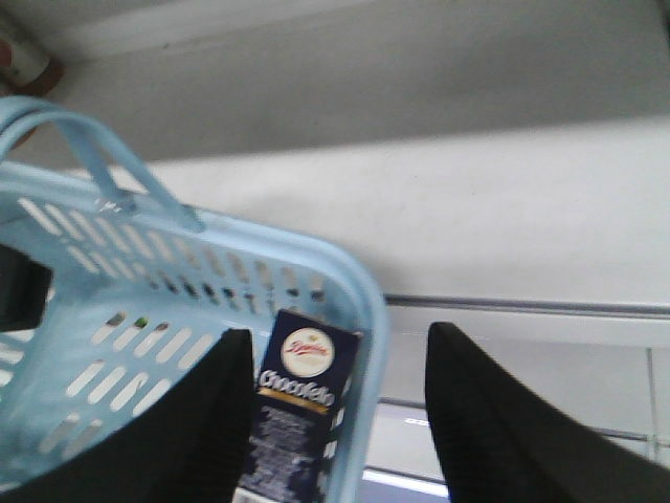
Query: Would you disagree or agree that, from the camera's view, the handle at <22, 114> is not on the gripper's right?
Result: agree
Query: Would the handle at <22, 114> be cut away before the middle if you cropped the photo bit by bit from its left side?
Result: yes
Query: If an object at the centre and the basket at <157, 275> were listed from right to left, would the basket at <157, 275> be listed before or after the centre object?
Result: after
